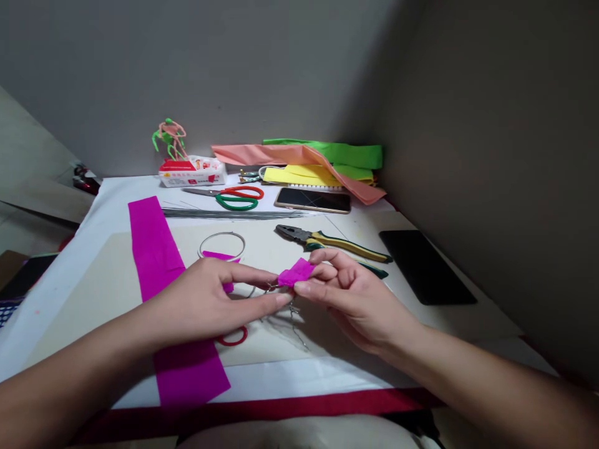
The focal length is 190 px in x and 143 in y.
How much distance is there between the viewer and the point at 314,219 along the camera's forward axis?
1.374 feet

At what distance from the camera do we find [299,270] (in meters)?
0.20

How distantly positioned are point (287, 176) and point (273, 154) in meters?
0.09

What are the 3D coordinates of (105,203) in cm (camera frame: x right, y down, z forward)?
(-49.8, -7.4, 42.4)

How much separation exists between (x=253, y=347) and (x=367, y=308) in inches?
6.52

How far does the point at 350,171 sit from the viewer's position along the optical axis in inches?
20.89

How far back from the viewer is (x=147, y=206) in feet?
1.34

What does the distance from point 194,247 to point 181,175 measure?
0.28m

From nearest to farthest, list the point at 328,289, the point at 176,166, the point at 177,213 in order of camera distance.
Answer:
the point at 328,289, the point at 177,213, the point at 176,166

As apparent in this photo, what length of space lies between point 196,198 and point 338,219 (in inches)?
13.48

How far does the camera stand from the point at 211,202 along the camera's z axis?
439 mm

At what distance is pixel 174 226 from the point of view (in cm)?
36.0

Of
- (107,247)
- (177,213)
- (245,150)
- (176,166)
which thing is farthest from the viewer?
(245,150)

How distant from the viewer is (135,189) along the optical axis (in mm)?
465

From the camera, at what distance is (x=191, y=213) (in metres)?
0.41

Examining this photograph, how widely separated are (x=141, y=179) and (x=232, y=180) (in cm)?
27.0

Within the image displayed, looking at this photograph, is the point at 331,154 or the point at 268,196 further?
the point at 331,154

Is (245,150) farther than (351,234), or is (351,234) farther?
(245,150)

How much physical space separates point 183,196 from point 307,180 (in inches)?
12.68

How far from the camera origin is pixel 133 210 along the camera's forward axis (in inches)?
15.63

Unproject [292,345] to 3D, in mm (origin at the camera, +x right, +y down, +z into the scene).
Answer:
(-9, 197, 239)

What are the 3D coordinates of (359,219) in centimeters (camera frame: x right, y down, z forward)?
(12.0, -1.4, 43.0)

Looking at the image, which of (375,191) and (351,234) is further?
(375,191)
